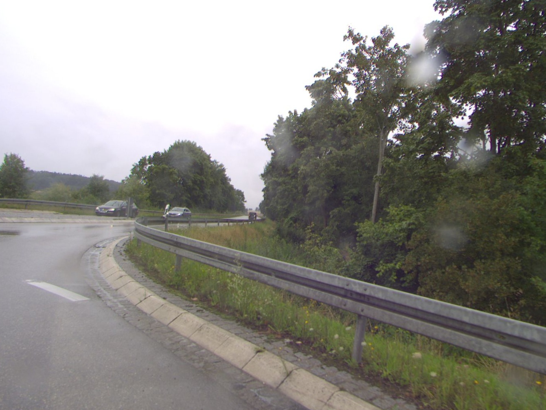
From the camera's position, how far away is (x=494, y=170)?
8528mm

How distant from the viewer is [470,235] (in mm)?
7564

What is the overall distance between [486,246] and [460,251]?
1.23 m

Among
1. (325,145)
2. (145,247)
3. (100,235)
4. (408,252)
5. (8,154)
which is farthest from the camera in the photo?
(8,154)

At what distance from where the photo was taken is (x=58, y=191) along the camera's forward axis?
44401 millimetres

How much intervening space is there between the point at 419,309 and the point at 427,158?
19.5ft

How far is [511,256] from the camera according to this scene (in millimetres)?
7634

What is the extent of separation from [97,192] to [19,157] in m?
13.2

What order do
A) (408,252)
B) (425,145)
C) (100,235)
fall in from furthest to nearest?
1. (100,235)
2. (425,145)
3. (408,252)

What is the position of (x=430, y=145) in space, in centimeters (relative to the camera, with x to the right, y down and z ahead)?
(484, -175, 1206)

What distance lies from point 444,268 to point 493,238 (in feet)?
5.82

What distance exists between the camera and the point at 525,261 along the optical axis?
27.0ft

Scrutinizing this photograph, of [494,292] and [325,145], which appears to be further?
[325,145]

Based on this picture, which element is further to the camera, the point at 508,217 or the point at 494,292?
the point at 494,292

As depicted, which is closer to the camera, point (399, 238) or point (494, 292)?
point (494, 292)

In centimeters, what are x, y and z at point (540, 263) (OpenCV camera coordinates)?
(491, 103, 706)

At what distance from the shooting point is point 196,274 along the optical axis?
271 inches

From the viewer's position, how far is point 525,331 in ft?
25.5

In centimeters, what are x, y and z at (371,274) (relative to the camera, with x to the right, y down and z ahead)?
(265, 180, 1061)

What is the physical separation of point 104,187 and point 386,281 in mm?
46772

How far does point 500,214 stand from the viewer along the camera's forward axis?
7182mm

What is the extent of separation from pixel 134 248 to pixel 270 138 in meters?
34.0

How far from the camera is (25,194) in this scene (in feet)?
118
